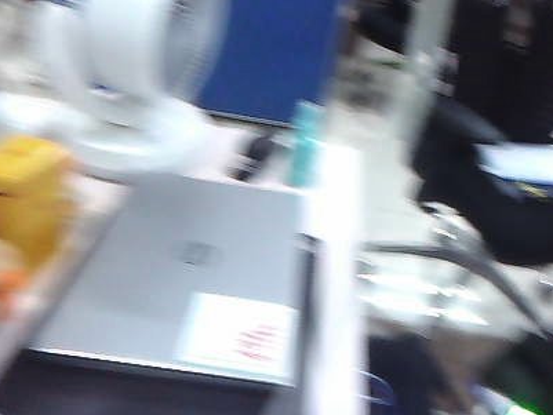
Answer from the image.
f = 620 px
Query: Compared to the point at (407, 316), how much farther from the lens is the point at (373, 0)? A rough figure will do.
Result: 4 feet.
Query: Find the depth of the point at (282, 57). A rough figure will do.
Result: Roughly 8 feet from the viewpoint.
Query: At what distance from the camera does the point at (444, 116) appear? A rough figure will do.
Result: It's 5 feet away.
Query: Please estimate how far the point at (444, 116) lies from the point at (282, 57). A rough figure will do.
Result: Best guess: 4 feet.
Query: Depth comparison between the point at (364, 76) and the point at (287, 371): which is farther?
Result: The point at (364, 76) sits farther back.
Query: So how far is the point at (364, 76) from the point at (373, 0)? A rough figure will do.
Result: roughly 2 feet
Query: The point at (287, 371) is how far from the point at (430, 291)? A rough figure will do.
Result: Close to 5 feet.
